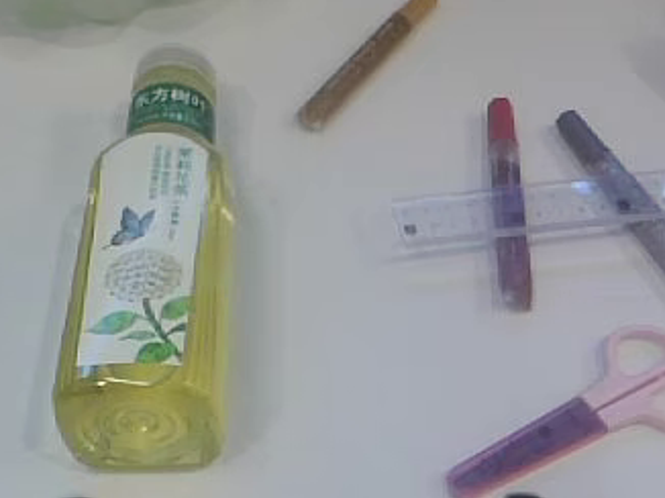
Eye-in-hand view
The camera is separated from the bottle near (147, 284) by 0.37 m.
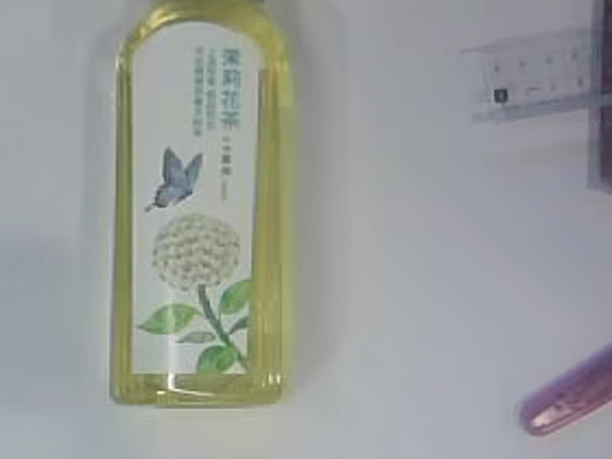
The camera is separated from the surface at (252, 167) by 0.36 m.
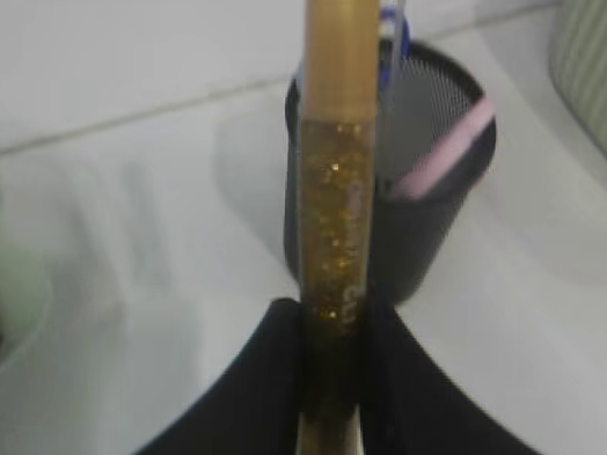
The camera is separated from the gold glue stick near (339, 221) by 0.10 m.
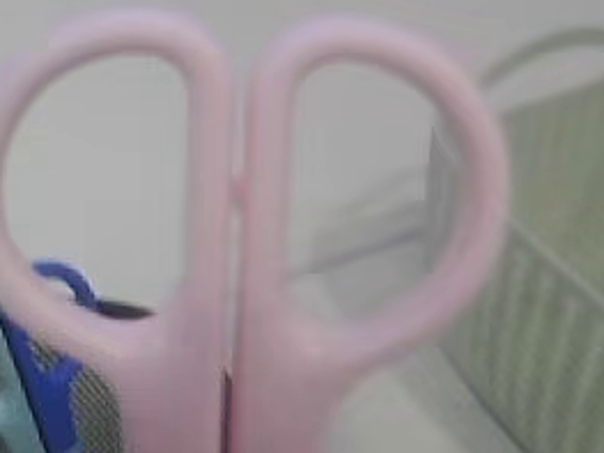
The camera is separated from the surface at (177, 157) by 0.53 m.
